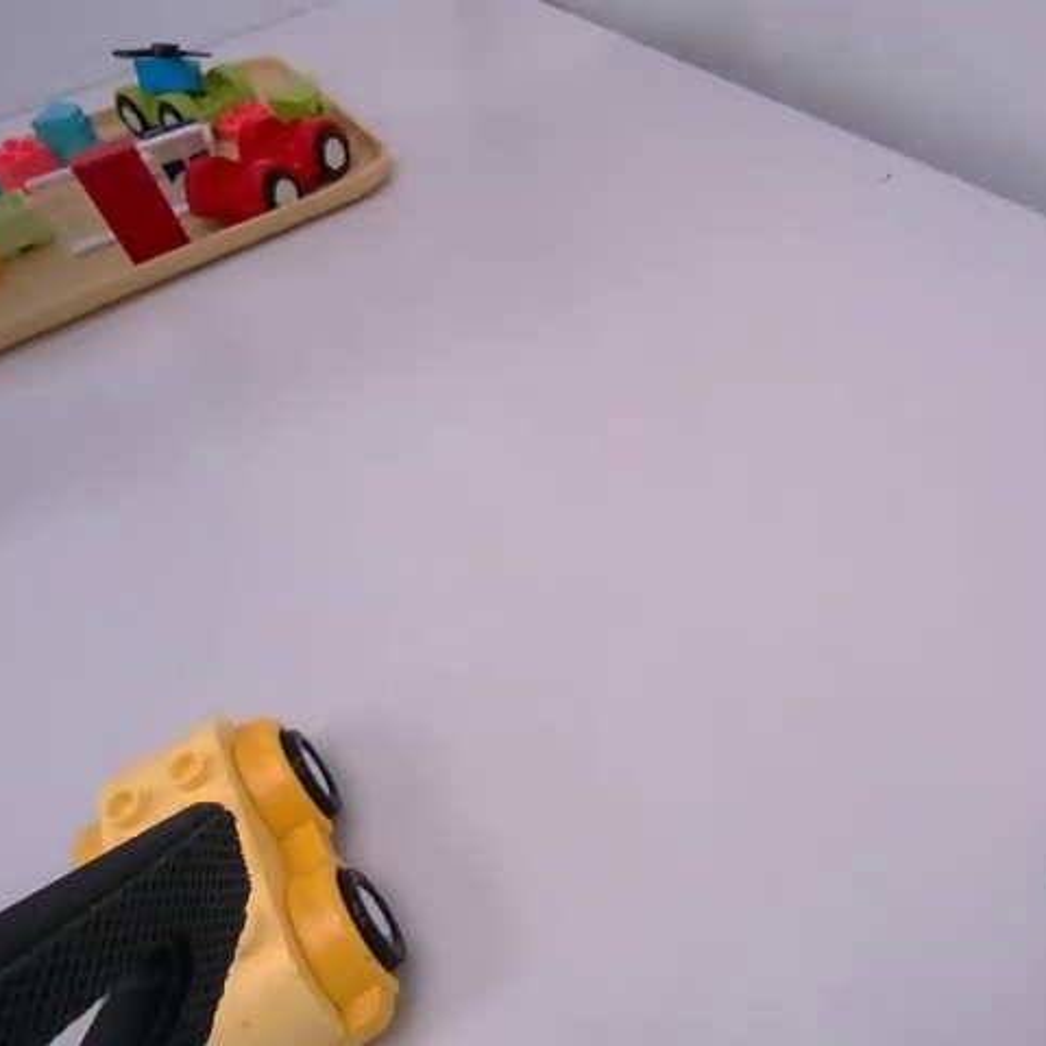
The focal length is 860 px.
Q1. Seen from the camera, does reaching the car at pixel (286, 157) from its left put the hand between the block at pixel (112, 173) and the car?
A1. yes

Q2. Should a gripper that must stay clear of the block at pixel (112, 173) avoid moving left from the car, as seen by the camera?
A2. yes

